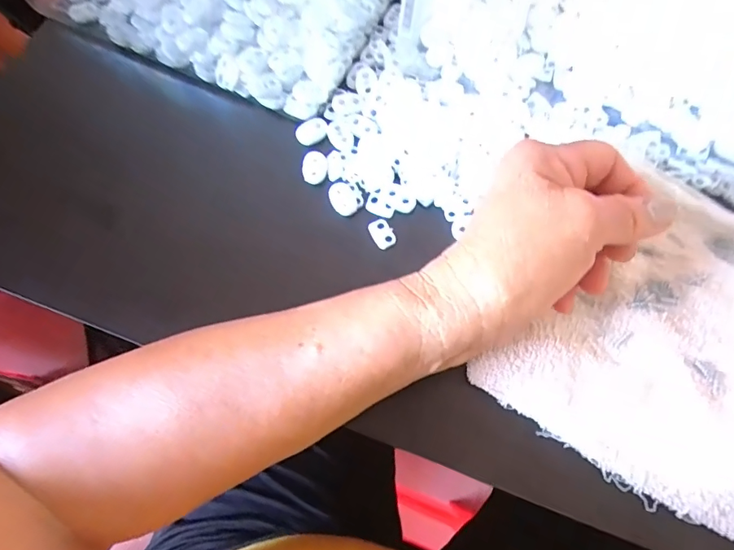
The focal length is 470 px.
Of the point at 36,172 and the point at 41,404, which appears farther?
the point at 36,172

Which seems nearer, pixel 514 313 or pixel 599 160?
pixel 514 313

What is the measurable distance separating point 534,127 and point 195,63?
0.24m

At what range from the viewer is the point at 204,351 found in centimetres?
21.8

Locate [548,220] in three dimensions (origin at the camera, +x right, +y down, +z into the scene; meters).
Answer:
(0.076, -0.023, 0.196)

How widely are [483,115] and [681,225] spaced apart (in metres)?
0.14

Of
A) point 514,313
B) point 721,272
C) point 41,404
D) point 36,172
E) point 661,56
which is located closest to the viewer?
point 514,313

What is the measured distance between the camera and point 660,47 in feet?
1.09

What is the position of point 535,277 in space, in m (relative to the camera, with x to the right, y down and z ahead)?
(0.069, 0.001, 0.193)

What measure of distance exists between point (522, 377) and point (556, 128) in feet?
0.56

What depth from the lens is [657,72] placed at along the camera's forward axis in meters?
0.33

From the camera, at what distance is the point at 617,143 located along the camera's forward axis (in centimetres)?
30.9

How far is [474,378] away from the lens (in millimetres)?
257

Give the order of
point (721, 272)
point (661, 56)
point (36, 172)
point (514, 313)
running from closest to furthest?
point (514, 313) < point (721, 272) < point (661, 56) < point (36, 172)

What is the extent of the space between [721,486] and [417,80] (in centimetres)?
29.5

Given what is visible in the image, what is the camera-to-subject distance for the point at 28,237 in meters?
0.64

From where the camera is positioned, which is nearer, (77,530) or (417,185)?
(77,530)

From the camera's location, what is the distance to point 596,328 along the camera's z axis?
0.867 feet

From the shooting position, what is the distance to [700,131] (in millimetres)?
309

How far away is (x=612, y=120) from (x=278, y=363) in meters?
0.27

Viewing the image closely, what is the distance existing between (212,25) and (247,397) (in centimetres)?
27.1

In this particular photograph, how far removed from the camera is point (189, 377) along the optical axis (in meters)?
0.21

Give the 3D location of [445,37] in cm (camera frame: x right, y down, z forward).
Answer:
(5.5, -16.7, 32.9)
